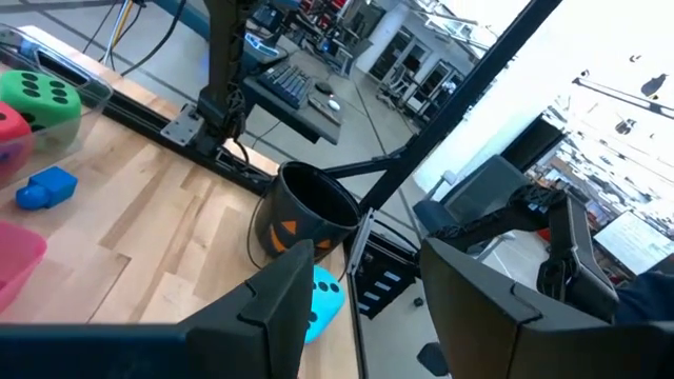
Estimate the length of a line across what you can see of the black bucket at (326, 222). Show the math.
Real span: about 15.0 cm
Edges: (264, 196), (343, 238)
Span in the image = sqrt((343 - 264)^2 + (238 - 196)^2) = 89 px
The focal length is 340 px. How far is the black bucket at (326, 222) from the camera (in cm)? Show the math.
Depth = focal length * real span / span in the image = 340 * 15.0 / 89 = 57.3 cm
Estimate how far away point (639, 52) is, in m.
3.968
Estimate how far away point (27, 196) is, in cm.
39.3
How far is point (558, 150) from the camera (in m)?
4.703
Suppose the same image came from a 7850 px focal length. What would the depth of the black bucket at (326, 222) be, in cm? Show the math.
Depth = focal length * real span / span in the image = 7850 * 15.0 / 89 = 1323.0 cm
